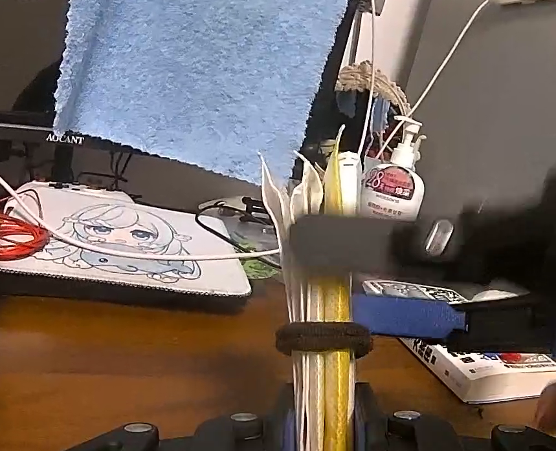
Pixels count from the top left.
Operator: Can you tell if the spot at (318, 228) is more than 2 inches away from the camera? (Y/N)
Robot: Y
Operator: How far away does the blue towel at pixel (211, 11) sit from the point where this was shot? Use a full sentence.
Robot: Relative to the camera, the blue towel at pixel (211, 11) sits at a depth of 18.6 inches.
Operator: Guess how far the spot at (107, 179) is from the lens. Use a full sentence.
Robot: The estimated depth of the spot at (107, 179) from the camera is 23.1 inches.
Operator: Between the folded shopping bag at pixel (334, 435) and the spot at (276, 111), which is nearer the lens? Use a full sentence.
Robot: Of the folded shopping bag at pixel (334, 435) and the spot at (276, 111), the one nearer the lens is the folded shopping bag at pixel (334, 435).
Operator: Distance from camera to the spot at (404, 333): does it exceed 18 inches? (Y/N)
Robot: N
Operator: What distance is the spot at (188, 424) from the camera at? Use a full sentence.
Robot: In this image, the depth of the spot at (188, 424) is roughly 9.6 inches.
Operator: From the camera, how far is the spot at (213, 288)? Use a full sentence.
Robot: Along the camera's viewing axis, the spot at (213, 288) is 14.2 inches out.
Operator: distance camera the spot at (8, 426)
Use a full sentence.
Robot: Relative to the camera, the spot at (8, 426) sits at a depth of 7.8 inches.
